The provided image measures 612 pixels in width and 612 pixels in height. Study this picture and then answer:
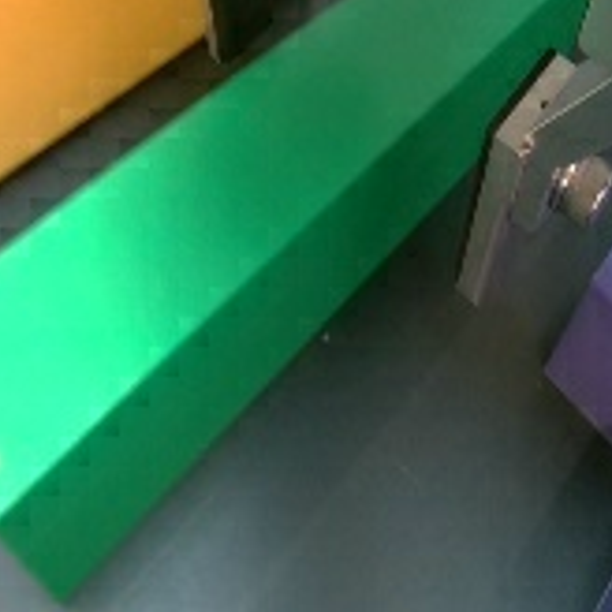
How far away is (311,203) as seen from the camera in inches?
4.84

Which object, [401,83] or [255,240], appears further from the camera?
[401,83]

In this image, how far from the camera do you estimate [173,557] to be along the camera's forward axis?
12.8cm

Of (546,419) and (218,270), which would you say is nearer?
(218,270)

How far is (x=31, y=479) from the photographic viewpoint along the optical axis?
0.316ft

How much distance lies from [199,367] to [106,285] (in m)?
0.02

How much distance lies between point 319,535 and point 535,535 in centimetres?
4.9

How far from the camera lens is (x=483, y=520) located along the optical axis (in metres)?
0.13

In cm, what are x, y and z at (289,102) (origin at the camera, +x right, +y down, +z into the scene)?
(-0.4, -3.6, 13.6)

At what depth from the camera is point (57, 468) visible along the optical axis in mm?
99

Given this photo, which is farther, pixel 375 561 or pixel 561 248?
pixel 561 248

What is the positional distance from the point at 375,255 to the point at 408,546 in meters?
0.06

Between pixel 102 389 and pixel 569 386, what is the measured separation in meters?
0.11

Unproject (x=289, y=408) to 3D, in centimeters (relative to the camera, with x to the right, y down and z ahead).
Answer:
(-0.4, 1.9, 14.3)

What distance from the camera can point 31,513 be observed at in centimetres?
10.0

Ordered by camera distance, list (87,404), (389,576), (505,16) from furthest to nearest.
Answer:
(505,16) → (389,576) → (87,404)

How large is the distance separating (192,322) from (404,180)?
0.06 metres

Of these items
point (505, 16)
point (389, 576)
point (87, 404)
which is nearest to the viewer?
point (87, 404)

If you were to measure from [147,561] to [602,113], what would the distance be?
113 mm

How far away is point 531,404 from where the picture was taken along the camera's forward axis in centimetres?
14.5

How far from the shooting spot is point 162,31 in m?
0.18

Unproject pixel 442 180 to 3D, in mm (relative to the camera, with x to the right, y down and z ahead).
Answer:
(39, -27, 164)

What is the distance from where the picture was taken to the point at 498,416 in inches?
5.66
